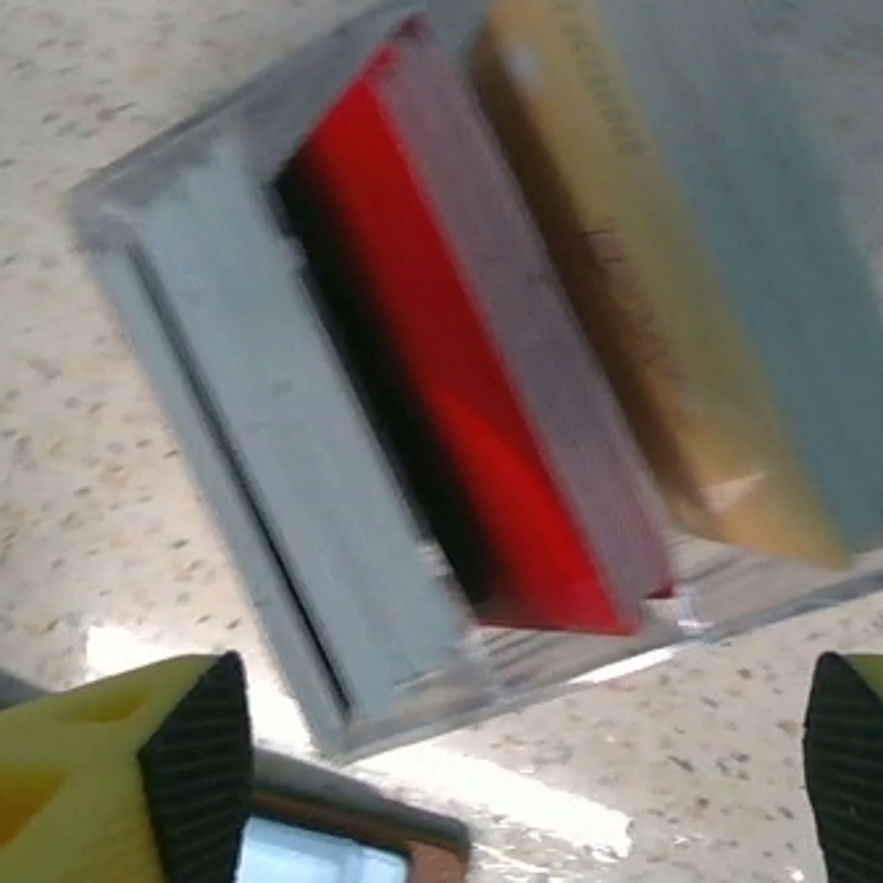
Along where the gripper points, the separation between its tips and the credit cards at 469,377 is 6.3 cm.
